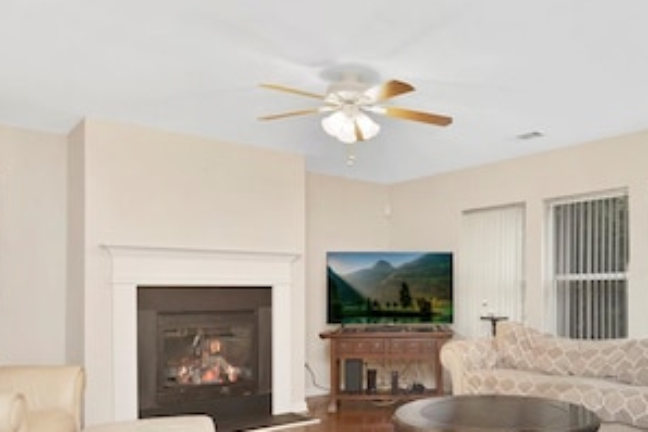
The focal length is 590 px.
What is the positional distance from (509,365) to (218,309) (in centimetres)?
269

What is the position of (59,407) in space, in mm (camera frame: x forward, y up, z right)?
(3852, -1176, -1541)

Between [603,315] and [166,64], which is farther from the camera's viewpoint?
[603,315]

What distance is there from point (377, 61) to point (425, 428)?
2145 mm

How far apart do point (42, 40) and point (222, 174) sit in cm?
214

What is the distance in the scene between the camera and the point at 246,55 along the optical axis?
3755mm

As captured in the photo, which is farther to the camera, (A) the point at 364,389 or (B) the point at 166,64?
(A) the point at 364,389

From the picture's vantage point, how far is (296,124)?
17.1 ft

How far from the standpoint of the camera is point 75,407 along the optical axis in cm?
391

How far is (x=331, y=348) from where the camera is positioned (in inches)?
238

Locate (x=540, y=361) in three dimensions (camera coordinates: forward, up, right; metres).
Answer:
(4.75, -1.25, 1.86)

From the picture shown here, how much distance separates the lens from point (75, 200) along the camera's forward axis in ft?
18.2

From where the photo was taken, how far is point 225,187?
18.9 ft

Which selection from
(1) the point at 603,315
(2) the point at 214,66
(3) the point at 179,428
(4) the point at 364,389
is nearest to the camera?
(3) the point at 179,428

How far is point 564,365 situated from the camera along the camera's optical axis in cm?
457

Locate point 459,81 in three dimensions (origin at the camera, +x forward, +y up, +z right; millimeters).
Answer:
(3932, 872, 913)

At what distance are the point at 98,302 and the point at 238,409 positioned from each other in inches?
58.8

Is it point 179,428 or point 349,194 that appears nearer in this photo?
point 179,428

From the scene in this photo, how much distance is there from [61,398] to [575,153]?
14.8ft

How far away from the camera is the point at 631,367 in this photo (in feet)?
13.6

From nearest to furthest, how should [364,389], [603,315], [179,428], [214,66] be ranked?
[179,428] → [214,66] → [603,315] → [364,389]

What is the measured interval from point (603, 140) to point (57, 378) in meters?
4.59

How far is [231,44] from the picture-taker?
11.9 feet
